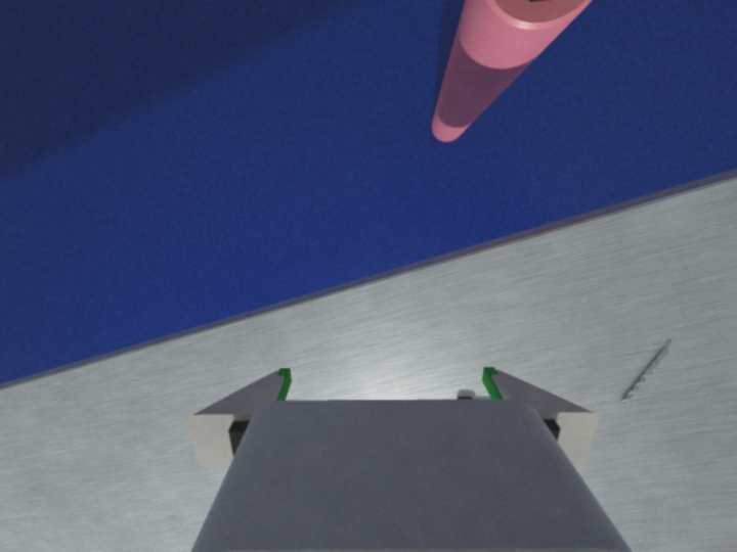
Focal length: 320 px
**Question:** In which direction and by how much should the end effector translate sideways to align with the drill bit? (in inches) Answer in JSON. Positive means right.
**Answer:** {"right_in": 10.1}

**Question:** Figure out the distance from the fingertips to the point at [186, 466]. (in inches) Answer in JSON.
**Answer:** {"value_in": 16.5}

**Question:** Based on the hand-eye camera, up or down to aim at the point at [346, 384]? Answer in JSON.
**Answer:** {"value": "down"}

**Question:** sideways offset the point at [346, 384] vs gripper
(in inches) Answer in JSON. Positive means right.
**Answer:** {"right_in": -1.4}

